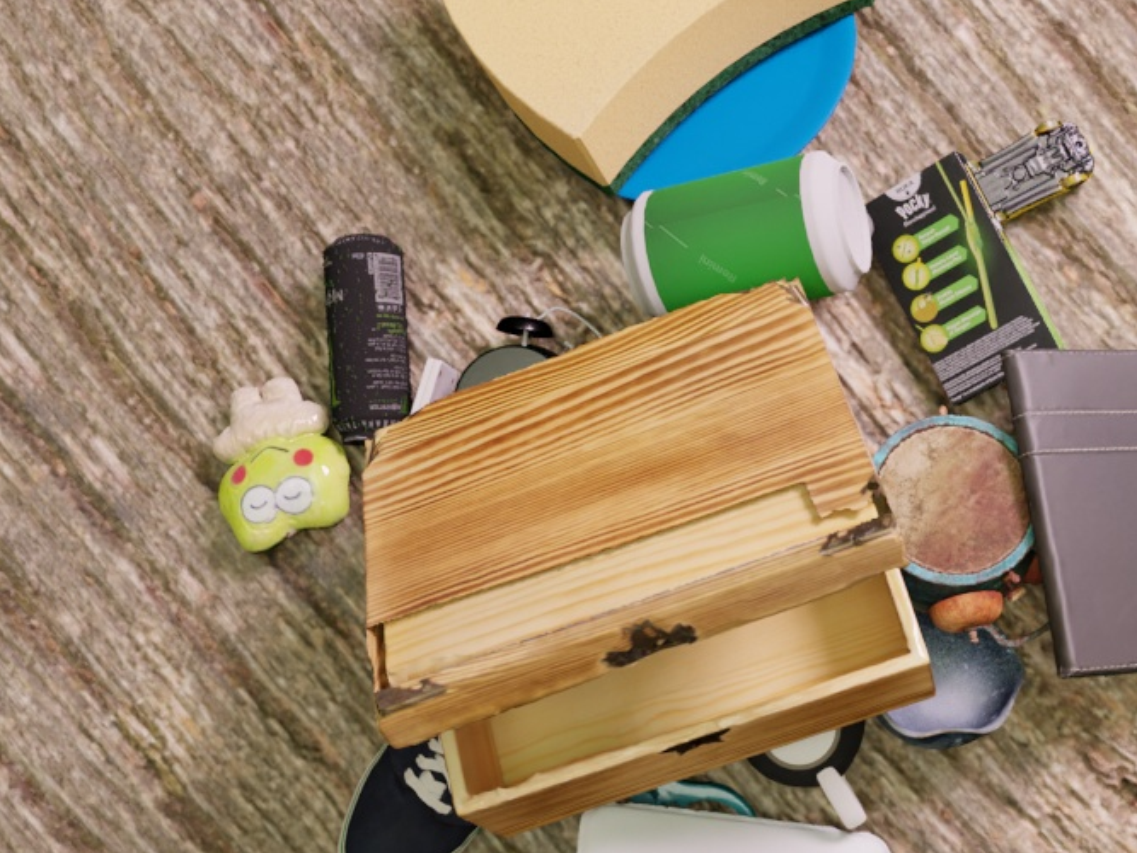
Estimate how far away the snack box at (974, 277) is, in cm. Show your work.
Edges: (897, 184), (1001, 381)
True span: about 14.8 cm
Apparent span = sqrt((1001 - 897)^2 + (381 - 184)^2) = 223 px
Focal length: about 1560 px
Distance = focal length * true span / apparent span = 1560 * 14.8 / 223 = 103.5 cm
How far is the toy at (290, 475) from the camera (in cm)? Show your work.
Edges: (273, 377), (273, 548)
True span: about 11.4 cm
Apparent span = 548 - 377 = 171 px
Distance = focal length * true span / apparent span = 1560 * 11.4 / 171 = 104.0 cm
